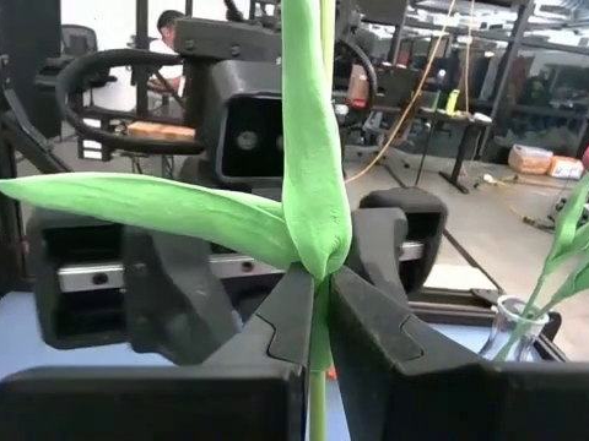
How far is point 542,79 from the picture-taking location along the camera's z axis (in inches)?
181.88

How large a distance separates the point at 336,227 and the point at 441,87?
465.4 centimetres

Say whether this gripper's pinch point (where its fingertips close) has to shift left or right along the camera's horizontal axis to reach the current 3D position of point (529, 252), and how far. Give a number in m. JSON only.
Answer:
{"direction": "right", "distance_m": 1.779}

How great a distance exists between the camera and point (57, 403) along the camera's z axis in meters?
0.035

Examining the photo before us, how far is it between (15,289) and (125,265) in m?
0.495

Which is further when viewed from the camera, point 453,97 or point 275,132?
point 453,97

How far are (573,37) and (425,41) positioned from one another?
179.5 centimetres

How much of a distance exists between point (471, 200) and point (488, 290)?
3720 millimetres

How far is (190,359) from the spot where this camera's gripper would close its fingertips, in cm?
5.3

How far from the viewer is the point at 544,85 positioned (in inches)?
182.86

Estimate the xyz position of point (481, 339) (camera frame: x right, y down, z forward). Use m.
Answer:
(0.268, 0.171, 0.573)

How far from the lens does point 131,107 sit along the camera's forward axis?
1624 mm

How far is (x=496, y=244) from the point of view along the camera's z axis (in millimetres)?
3108

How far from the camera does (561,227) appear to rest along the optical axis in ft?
1.267

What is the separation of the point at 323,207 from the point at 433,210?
111mm

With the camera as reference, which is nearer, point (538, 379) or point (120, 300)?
point (538, 379)

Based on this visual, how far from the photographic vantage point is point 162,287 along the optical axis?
13.3cm

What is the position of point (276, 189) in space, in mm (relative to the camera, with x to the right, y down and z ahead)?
(-8, -15, 186)

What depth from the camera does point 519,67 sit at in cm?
459.0

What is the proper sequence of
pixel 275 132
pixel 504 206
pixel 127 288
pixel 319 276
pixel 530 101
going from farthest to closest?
pixel 530 101 > pixel 504 206 > pixel 275 132 > pixel 127 288 > pixel 319 276

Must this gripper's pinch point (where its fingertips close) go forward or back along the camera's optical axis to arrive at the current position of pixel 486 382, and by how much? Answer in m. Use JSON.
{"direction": "back", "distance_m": 0.072}

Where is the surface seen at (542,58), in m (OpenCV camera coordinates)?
(2.856, -1.870, 4.553)

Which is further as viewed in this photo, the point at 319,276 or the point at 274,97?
the point at 274,97

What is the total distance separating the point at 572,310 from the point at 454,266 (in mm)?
685

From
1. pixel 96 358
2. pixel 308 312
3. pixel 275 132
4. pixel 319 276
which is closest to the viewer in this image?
pixel 308 312

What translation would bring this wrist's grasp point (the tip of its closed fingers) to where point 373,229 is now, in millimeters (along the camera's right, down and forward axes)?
(23, -14, 55)

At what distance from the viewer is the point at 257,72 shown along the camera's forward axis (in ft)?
0.535
